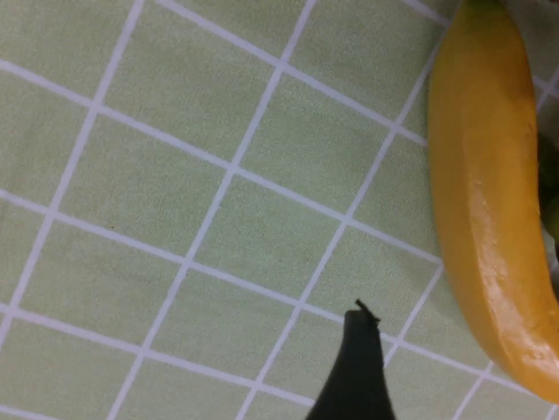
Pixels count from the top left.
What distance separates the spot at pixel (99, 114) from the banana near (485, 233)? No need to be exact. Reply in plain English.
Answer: The spot at pixel (99, 114) and the banana near (485, 233) sit about 13 centimetres from each other.
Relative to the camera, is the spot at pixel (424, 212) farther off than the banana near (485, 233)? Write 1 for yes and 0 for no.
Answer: 1
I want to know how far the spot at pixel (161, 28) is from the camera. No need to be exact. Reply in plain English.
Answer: In camera coordinates, the spot at pixel (161, 28) has a depth of 17 centimetres.
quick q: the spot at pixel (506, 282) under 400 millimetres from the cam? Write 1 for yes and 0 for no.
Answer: 1
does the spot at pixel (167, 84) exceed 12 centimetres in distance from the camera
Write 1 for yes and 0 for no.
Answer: 1
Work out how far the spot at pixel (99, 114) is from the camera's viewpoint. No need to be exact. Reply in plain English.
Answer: The spot at pixel (99, 114) has a depth from the camera of 17 centimetres.
